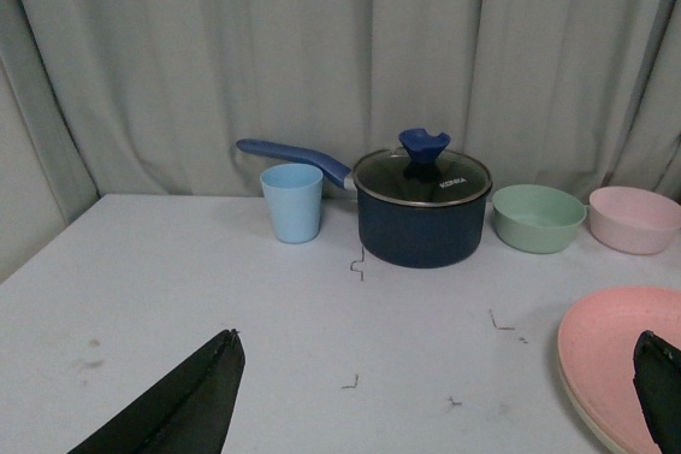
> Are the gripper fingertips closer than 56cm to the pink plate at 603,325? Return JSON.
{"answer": true}
